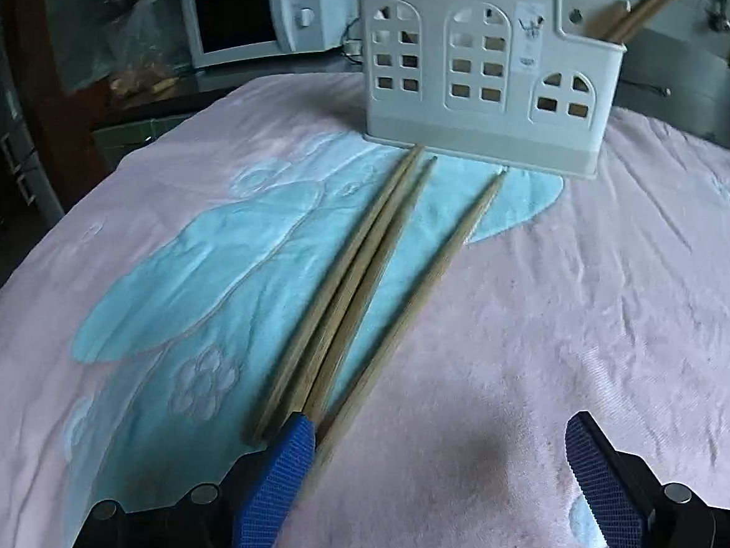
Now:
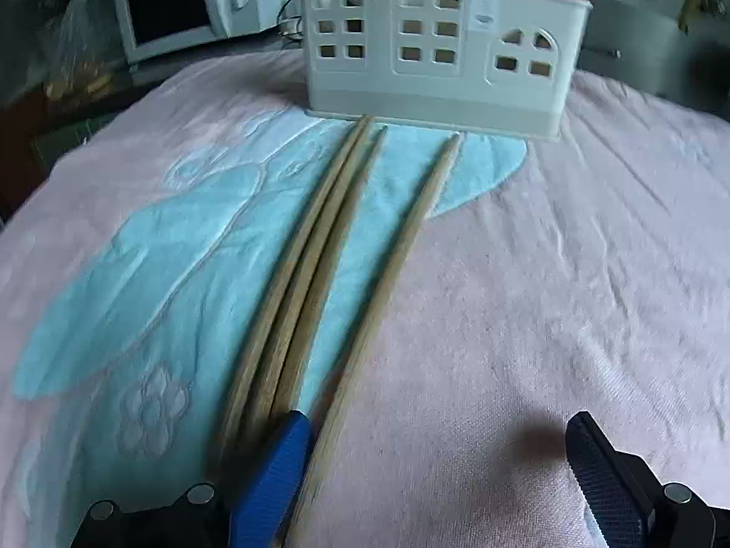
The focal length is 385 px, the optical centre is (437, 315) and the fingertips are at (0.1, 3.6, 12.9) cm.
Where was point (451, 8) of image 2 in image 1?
[497, 50]
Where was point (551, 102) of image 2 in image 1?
[588, 141]
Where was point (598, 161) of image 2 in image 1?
[629, 200]
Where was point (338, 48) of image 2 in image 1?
[395, 81]
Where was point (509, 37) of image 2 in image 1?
[550, 80]
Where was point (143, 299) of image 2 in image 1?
[205, 289]
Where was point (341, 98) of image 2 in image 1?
[397, 127]
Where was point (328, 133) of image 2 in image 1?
[383, 158]
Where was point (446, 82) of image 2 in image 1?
[492, 118]
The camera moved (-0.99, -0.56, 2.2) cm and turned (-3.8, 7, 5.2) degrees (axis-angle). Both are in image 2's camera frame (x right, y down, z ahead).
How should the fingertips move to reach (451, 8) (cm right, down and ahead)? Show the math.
Same point in image 1: (497, 50)
Lens distortion: too large to triangulate
Depth ≈ 17.8 cm
Right of the camera ≈ 0.9 cm
Down from the camera ≈ -18.6 cm
Offset = (right, down, depth) - fingertips = (0.9, -18.6, 17.8) - (0.1, 3.6, 12.9) = (0.8, -22.2, 4.9) cm
Between the fingers? no
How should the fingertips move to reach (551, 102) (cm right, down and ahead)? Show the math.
Same point in image 1: (588, 141)
Lens distortion: too large to triangulate
Depth ≈ 22.1 cm
Right of the camera ≈ 7.7 cm
Down from the camera ≈ -14.3 cm
Offset = (right, down, depth) - fingertips = (7.7, -14.3, 22.1) - (0.1, 3.6, 12.9) = (7.6, -17.9, 9.2) cm
Between the fingers? no
